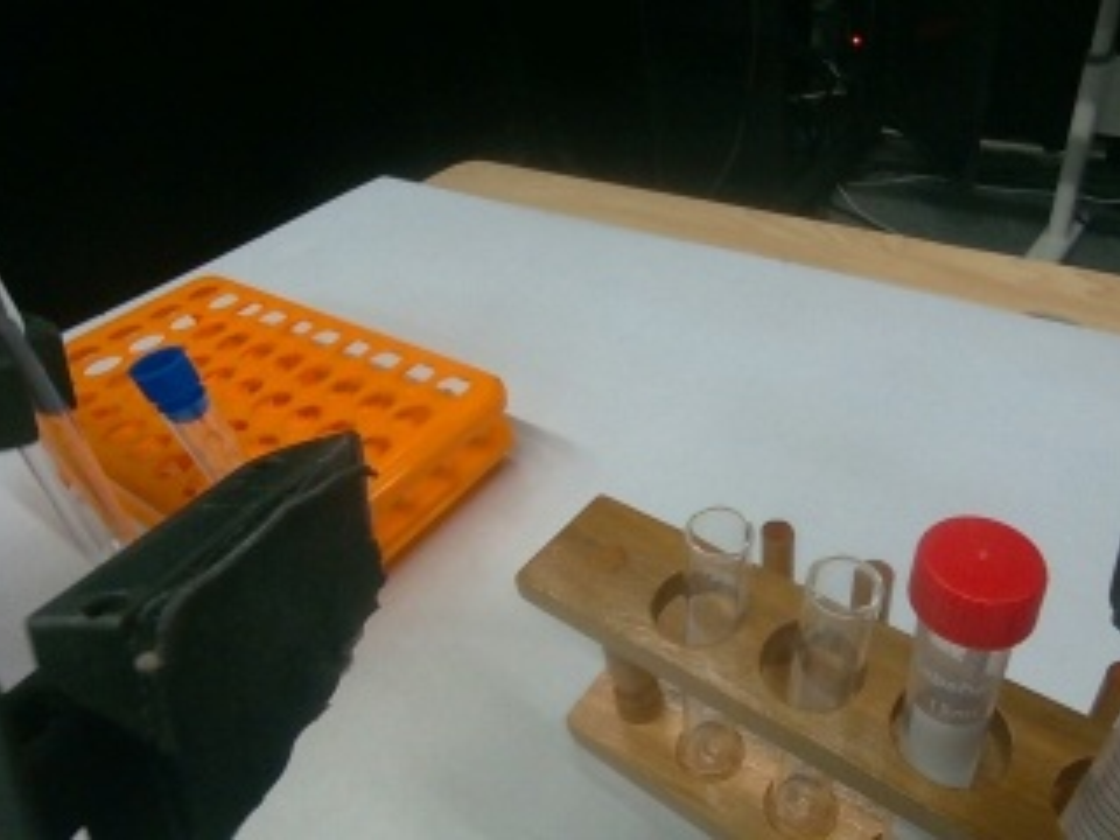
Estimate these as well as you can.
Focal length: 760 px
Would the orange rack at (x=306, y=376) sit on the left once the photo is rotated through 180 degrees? No.
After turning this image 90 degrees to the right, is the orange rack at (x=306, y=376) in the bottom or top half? Top.
